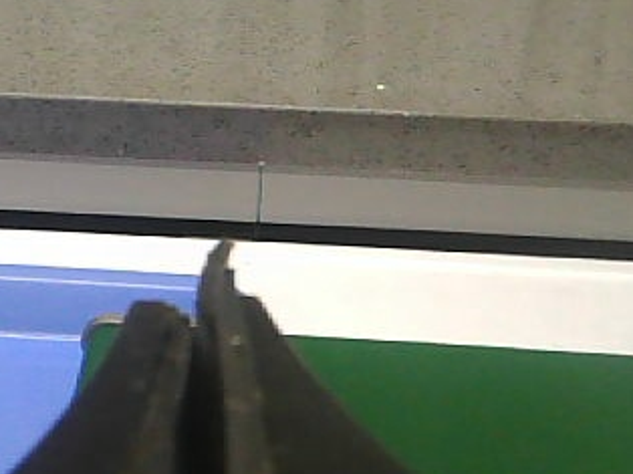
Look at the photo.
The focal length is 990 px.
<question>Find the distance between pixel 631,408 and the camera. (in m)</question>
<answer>About 0.423 meters.</answer>
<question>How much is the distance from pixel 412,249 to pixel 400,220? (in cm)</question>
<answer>About 2.3 centimeters.</answer>
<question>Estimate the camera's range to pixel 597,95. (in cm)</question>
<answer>About 61.2 centimeters.</answer>
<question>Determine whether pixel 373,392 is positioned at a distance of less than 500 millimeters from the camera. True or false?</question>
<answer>True.</answer>
